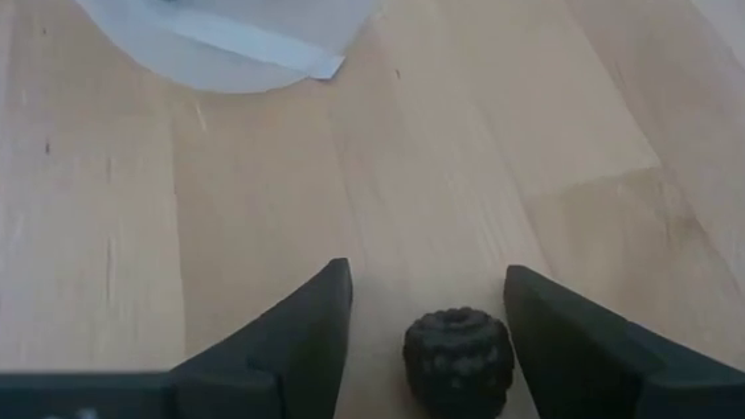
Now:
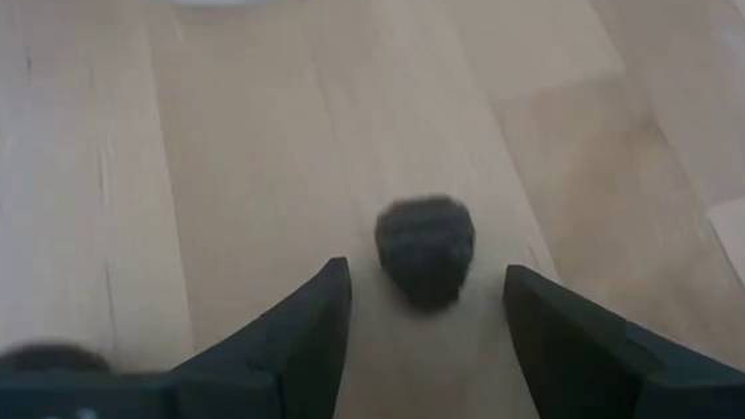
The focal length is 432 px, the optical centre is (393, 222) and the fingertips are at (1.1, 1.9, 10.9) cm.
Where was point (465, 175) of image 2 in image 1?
[491, 262]
